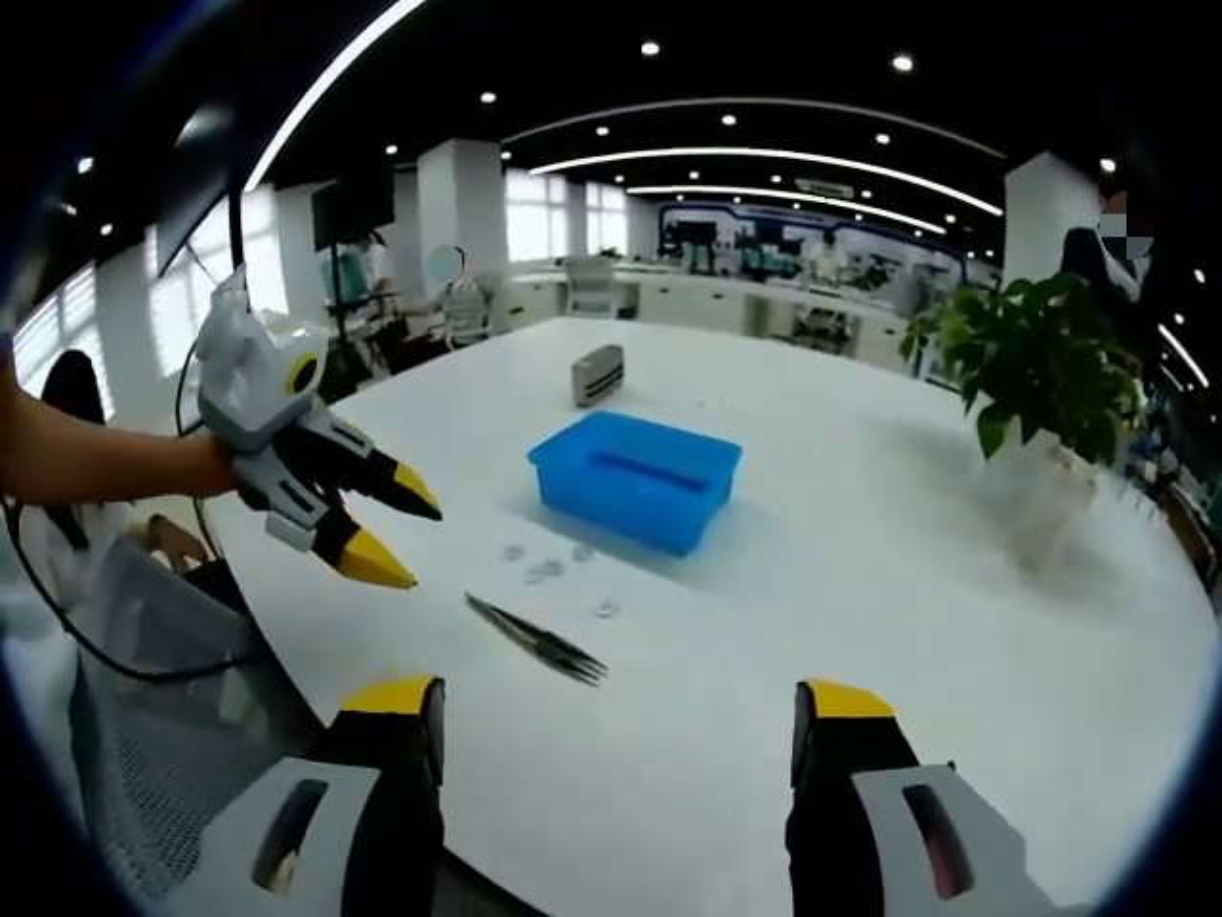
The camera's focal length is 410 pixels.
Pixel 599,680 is 0.0 cm above the table.
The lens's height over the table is 22.4 cm.
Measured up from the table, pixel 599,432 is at 3.3 cm.
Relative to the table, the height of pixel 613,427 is 4.0 cm.
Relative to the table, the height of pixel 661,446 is 3.2 cm.
